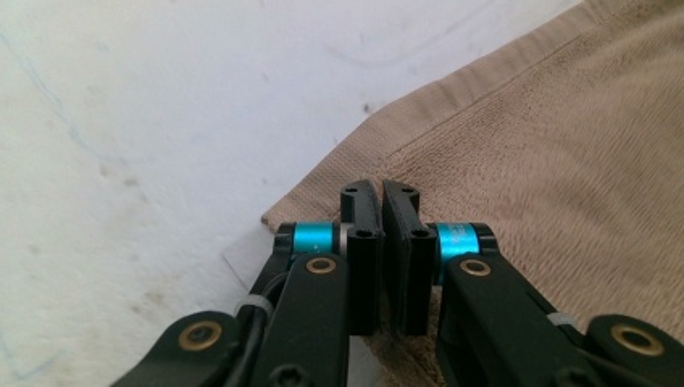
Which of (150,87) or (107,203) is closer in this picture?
(107,203)

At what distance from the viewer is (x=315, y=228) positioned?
8.6 centimetres

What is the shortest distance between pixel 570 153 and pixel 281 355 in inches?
6.55

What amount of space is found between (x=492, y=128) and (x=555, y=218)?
5.5cm

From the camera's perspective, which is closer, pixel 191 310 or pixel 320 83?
pixel 191 310

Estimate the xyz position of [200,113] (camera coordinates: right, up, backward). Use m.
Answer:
(-0.070, 0.040, -0.172)

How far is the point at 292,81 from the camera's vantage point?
0.187 meters

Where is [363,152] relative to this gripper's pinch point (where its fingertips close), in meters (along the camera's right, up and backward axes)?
(0.000, 0.025, -0.037)

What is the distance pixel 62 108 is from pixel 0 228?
0.211ft

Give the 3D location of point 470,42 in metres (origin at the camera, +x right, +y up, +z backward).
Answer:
(0.078, 0.092, -0.213)

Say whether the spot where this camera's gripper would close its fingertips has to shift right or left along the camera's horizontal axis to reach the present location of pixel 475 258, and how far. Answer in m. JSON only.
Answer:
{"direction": "right", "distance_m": 0.018}

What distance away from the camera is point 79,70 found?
184mm

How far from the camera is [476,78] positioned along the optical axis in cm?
18.7

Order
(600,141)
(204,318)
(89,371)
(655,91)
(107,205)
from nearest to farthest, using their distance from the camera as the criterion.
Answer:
(204,318) → (89,371) → (107,205) → (600,141) → (655,91)

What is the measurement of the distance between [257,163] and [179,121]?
0.047 metres

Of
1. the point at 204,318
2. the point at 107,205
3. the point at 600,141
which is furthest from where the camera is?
the point at 600,141

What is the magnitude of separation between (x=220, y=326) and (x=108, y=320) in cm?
9.0

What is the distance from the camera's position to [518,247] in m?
0.123

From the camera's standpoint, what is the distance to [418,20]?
223 millimetres

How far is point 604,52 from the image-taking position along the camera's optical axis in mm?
201

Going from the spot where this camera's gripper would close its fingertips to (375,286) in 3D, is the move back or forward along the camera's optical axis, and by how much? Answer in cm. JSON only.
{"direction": "back", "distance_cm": 3.2}

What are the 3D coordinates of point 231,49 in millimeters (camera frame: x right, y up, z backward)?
(-63, 82, -199)

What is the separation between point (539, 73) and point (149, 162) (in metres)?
0.204

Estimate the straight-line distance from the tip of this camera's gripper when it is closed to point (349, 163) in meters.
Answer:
0.040

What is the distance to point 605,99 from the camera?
18.3 centimetres

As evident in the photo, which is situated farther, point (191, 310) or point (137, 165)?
point (137, 165)

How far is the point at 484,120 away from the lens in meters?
0.172
